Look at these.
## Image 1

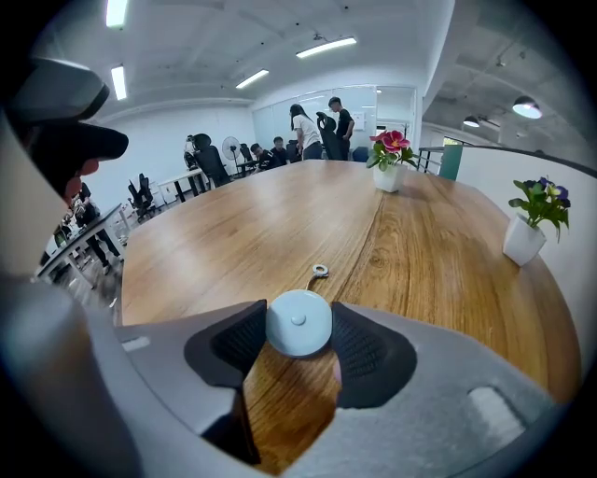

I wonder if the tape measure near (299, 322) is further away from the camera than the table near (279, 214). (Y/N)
N
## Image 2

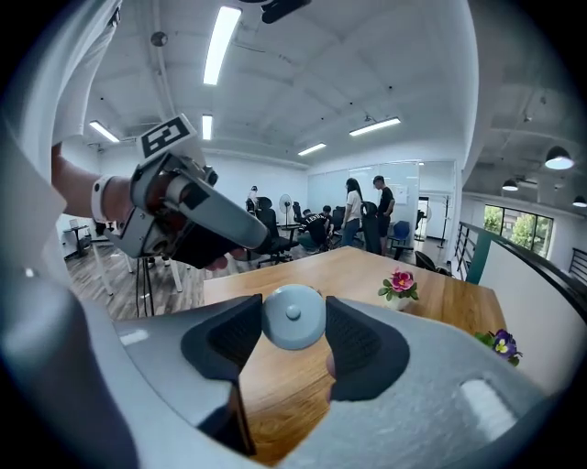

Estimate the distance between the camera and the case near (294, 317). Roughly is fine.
Roughly 9 centimetres from the viewpoint.
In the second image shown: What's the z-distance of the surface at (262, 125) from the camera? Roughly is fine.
It's about 385 centimetres away.
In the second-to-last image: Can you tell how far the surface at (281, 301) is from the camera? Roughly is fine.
That's 11 centimetres.
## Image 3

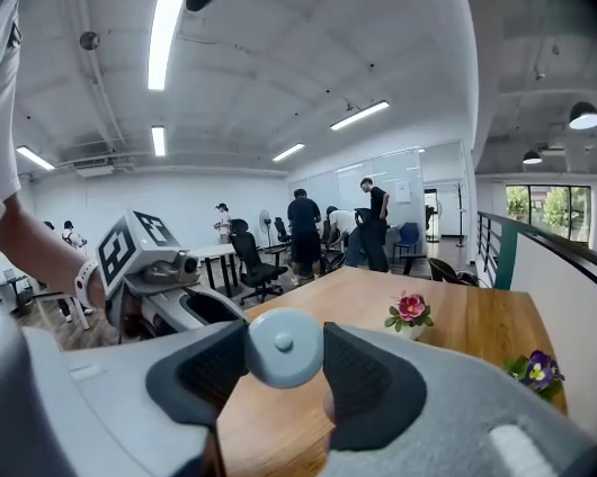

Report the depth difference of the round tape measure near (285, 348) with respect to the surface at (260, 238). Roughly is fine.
-543 centimetres, approximately.
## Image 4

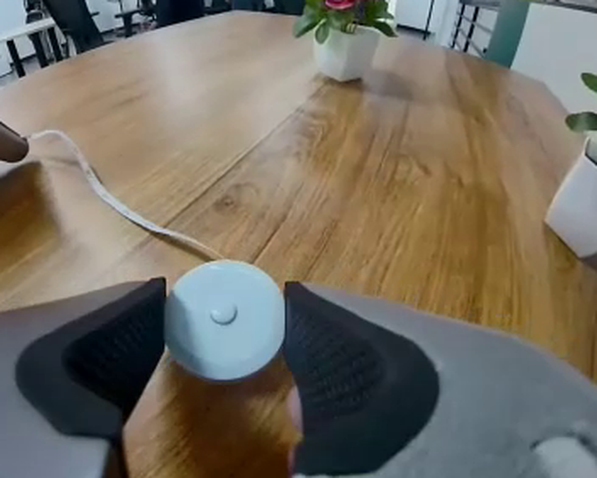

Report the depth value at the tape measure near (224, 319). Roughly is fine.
The depth is 10 centimetres.
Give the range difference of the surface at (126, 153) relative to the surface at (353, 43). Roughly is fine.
Something like -8 centimetres.
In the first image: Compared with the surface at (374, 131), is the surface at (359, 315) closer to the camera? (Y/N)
Y
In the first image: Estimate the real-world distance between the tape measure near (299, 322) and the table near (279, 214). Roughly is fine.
It's about 18 centimetres.
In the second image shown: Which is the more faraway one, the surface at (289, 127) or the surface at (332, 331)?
The more distant is the surface at (289, 127).
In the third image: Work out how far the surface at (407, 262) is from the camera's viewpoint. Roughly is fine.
Its depth is about 149 centimetres.
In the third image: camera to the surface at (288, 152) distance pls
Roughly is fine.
It's about 412 centimetres away.
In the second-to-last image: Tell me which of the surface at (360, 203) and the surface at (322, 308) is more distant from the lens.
The surface at (360, 203), I'd say.
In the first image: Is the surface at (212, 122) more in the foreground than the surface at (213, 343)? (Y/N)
N
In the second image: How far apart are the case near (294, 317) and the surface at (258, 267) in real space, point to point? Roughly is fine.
Roughly 228 centimetres in a straight line.
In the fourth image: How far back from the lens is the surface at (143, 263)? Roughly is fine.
It's 13 centimetres away.
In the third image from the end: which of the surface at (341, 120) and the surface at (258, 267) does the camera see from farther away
I'd go with the surface at (341, 120).
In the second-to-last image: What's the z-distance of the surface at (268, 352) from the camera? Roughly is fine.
Looks like 9 centimetres.
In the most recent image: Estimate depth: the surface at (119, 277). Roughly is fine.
Roughly 12 centimetres from the viewpoint.
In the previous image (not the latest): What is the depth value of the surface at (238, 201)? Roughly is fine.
Approximately 510 centimetres.
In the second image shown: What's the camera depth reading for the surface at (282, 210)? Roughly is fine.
Around 542 centimetres.
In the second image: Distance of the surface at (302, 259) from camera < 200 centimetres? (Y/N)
Y
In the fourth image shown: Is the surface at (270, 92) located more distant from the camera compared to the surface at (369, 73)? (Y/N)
N
